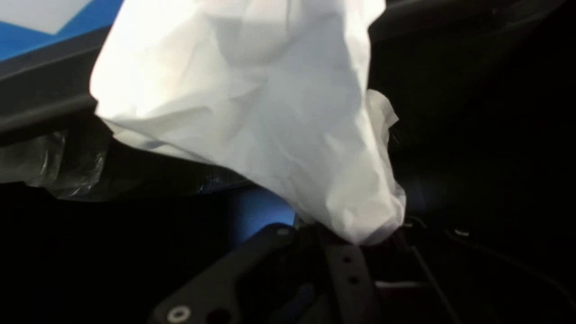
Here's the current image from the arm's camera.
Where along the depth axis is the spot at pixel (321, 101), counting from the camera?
approx. 10.7 centimeters

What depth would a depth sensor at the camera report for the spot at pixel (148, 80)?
approx. 11.0 centimeters

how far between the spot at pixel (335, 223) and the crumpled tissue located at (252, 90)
approx. 5.6 centimeters

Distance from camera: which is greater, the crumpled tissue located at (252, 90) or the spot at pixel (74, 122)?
the spot at pixel (74, 122)

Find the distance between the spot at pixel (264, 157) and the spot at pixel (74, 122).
approx. 7.9 centimeters

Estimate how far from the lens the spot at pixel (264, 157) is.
approx. 12.6 centimeters

